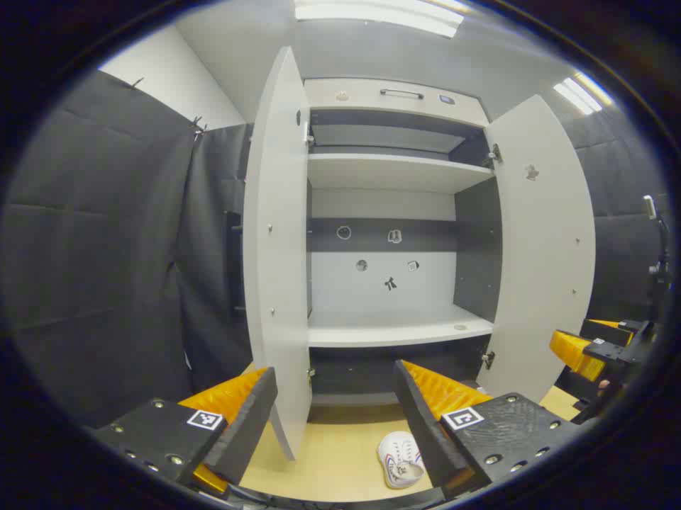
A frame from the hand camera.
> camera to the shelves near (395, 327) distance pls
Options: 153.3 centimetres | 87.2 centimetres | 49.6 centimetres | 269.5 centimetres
49.6 centimetres
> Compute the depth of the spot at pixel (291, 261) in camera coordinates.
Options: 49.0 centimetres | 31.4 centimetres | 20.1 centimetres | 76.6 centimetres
31.4 centimetres
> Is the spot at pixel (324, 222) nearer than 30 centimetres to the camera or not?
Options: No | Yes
No
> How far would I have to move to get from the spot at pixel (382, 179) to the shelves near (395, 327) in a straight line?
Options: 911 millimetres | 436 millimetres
436 millimetres
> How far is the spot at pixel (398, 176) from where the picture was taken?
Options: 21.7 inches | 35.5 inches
21.7 inches
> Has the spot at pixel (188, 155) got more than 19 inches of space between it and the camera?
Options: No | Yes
Yes
